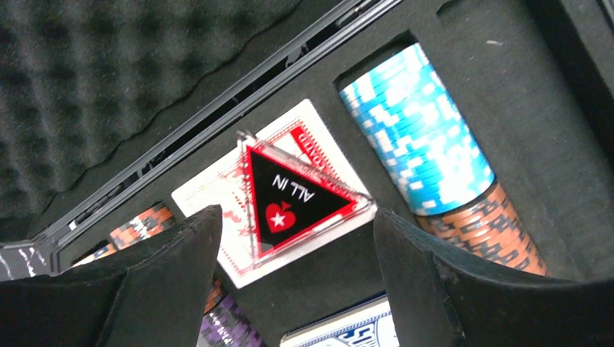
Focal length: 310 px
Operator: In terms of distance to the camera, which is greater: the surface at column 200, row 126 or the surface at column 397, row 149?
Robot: The surface at column 200, row 126
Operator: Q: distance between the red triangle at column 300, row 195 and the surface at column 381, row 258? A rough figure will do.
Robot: Around 5 cm
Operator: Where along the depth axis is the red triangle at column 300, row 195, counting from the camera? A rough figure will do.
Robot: Around 15 cm
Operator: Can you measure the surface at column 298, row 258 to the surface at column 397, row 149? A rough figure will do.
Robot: Around 8 cm
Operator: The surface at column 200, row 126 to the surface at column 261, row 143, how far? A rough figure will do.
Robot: Around 4 cm
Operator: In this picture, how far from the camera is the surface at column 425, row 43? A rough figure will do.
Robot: Around 13 cm
